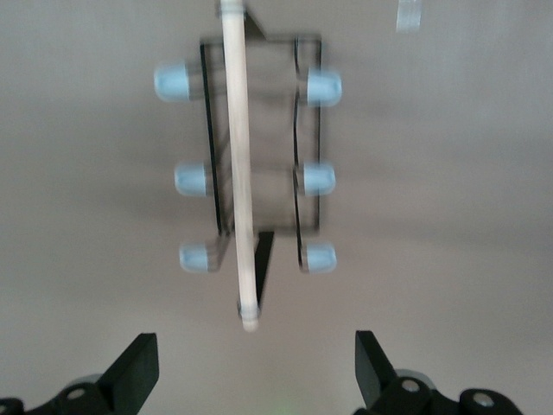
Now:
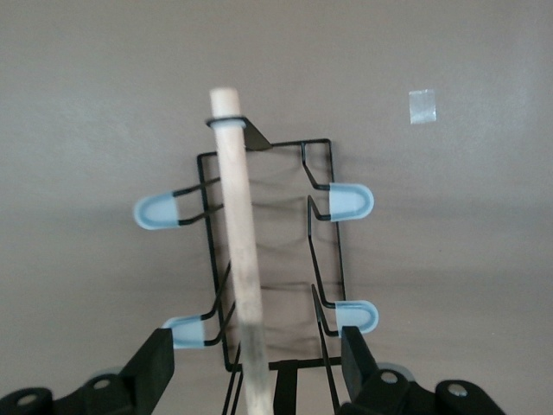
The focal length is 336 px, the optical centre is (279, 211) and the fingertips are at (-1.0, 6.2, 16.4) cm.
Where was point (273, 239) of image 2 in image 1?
[263, 127]
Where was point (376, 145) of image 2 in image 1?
[362, 47]
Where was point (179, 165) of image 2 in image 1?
[183, 52]
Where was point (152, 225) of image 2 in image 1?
[168, 98]
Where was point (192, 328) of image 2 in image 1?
[197, 175]
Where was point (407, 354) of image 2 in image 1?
[363, 232]
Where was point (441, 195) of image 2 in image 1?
[412, 99]
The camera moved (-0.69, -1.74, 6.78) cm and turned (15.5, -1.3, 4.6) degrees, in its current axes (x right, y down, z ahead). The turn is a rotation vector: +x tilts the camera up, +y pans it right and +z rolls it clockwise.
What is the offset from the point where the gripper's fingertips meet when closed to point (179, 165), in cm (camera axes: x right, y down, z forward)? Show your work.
Same point in image 1: (183, 52)
Lens distortion: small, but the parallax is too slight for a reliable depth
Estimated depth ≈ 33.7 cm
Right of the camera = (x - centre x) * depth / focal length = (179 - 279) * 33.7 / 336 = -10.0 cm
Down from the camera = (y - centre y) * depth / focal length = (165 - 211) * 33.7 / 336 = -4.6 cm
Offset = (right, down, depth) - fingertips = (-10.0, -4.6, 33.7) - (-1.0, 6.2, 16.4) = (-9.0, -10.8, 17.3) cm
Is that point where the fingertips would close? no
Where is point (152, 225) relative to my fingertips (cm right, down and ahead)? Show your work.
Same point in image 1: (168, 98)
Lens distortion: small
With the camera's turn undone = (168, 98) rotated by (-15.5, 1.3, -4.6) degrees = (177, 202)
Disparity in x = 177 - 152 = 25 px
Pixels from centre = 177 - 279 = -102 px
Depth = (focal length * move right - pixels from centre * move ahead) / disparity = (336 * (-0.69) - (-102) * 6.78) / 25 = (-231.84 - (-691.56)) / 25 = 459.72 / 25 = 18.4 cm
Right of the camera = (x - centre x) * depth / focal length = (152 - 279) * 18.4 / 336 = -7.0 cm
Down from the camera = (y - centre y) * depth / focal length = (225 - 211) * 18.4 / 336 = 0.8 cm
Offset = (right, down, depth) - fingertips = (-7.0, 0.8, 18.4) - (-1.0, 6.2, 16.4) = (-6.0, -5.4, 2.0) cm
Is that point where the fingertips would close? no
